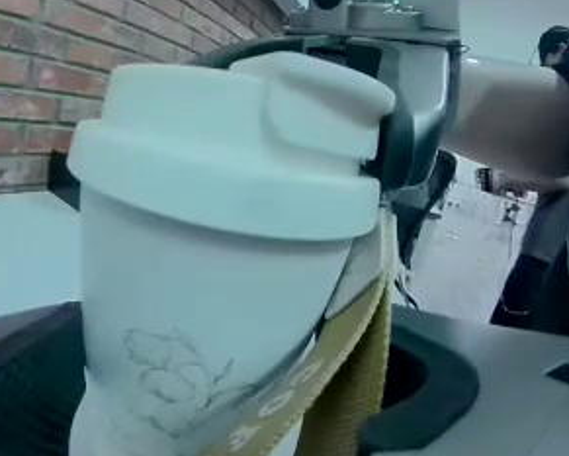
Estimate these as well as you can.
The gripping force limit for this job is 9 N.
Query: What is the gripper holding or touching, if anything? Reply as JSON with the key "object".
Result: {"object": "white lidded cup"}
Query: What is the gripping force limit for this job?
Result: The gripping force limit is 9 N.
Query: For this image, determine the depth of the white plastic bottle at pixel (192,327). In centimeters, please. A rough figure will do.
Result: about 6 centimeters
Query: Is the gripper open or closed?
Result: The gripper looks open, with its dark jaws apart on either side of the cup.
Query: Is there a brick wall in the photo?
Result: Yes, there is.
